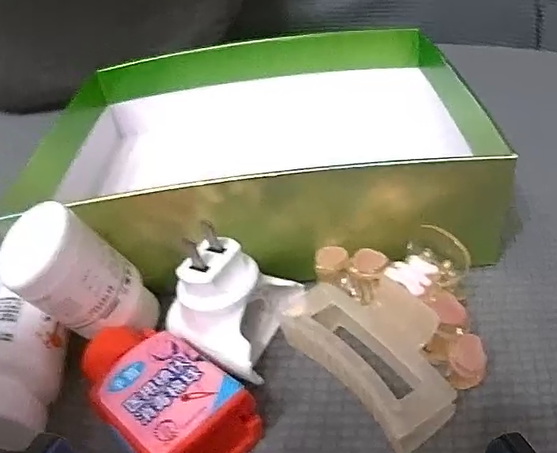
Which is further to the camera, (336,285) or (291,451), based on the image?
(336,285)

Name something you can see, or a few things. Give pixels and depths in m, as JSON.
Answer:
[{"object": "white plug", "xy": [217, 312], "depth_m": 0.202}, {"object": "white jar", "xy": [72, 267], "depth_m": 0.191}, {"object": "empty green box", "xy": [284, 216], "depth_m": 0.236}, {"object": "red bottle", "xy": [175, 407], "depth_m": 0.171}, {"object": "blue-label white bottle", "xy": [12, 366], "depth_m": 0.192}]

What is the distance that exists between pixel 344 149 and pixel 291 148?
0.134 feet

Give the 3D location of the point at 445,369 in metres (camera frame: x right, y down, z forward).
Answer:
(0.069, 0.057, 0.184)

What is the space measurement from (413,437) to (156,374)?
0.105 metres

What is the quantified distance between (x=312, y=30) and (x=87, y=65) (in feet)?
0.935

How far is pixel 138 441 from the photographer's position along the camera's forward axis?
0.529ft

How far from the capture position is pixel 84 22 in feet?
1.546

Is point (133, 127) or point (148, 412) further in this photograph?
point (133, 127)

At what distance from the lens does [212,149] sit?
14.98 inches

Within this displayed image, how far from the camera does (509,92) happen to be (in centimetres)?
42.3

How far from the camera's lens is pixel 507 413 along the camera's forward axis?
184 mm

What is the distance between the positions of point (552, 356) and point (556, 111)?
0.931 feet

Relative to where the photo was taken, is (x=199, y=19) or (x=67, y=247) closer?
(x=67, y=247)

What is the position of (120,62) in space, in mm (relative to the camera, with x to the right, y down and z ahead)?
(-158, -169, 459)

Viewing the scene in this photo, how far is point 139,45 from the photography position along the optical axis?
0.451m

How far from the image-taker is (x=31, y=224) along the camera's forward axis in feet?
0.648

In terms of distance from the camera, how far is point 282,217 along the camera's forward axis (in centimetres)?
23.5
